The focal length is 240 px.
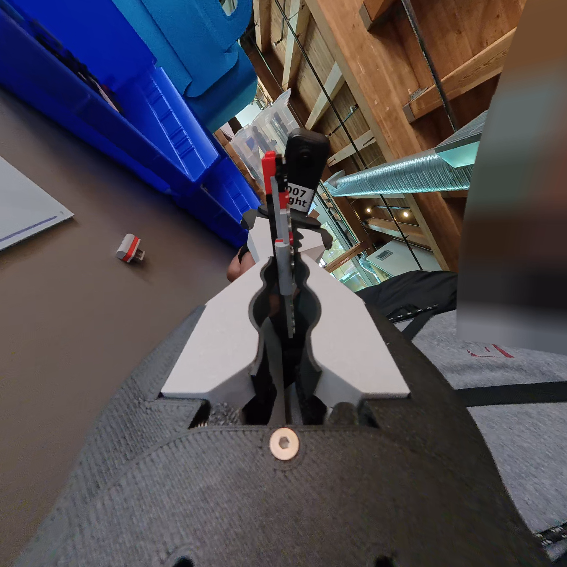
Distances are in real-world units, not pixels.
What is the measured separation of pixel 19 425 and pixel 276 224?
0.134 meters

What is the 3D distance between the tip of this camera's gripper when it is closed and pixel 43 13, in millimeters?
513

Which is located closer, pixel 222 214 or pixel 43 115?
pixel 43 115

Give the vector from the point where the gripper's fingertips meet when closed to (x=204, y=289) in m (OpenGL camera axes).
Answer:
(-0.097, -0.024, -0.140)

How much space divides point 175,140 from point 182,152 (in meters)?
0.032

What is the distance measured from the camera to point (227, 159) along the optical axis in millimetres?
636

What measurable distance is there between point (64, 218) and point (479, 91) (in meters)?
3.842

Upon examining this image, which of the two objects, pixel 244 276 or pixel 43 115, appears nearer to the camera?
pixel 244 276

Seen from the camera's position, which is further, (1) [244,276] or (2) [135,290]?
(2) [135,290]

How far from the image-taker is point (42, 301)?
0.405 feet

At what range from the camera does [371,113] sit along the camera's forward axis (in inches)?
132.25

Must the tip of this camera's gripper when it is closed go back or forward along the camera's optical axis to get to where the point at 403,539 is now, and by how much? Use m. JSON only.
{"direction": "back", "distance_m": 0.114}

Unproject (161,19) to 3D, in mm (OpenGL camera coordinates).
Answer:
(-233, 504, -454)

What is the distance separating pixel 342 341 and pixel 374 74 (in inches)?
170.56

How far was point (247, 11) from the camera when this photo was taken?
18.15 inches

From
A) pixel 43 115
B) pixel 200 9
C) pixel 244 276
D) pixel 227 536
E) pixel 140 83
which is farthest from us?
pixel 200 9

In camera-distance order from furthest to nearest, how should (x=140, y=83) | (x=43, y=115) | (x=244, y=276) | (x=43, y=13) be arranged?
(x=140, y=83), (x=43, y=13), (x=43, y=115), (x=244, y=276)

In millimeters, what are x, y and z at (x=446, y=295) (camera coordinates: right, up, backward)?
(251, -19, -367)

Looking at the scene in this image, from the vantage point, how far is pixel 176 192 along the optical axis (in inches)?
13.65

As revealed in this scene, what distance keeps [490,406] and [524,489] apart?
0.064 meters

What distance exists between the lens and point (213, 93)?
0.529 m

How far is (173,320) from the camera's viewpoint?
0.673 feet

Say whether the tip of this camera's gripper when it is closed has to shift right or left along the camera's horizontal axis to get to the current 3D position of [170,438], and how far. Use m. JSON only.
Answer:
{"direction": "left", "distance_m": 0.026}

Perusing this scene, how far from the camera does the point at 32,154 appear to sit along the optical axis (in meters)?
0.179

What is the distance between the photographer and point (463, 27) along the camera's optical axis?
91.72 inches

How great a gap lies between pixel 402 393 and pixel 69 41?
1.974 ft

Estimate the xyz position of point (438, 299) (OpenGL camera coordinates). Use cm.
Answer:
(24.1, -2.4, -37.0)
